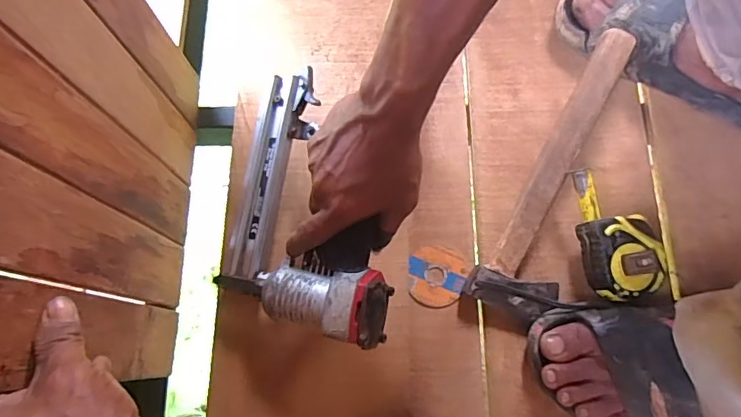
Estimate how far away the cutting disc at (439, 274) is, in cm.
51.4
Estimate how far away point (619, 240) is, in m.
0.47
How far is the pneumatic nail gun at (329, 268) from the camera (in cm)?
46.4
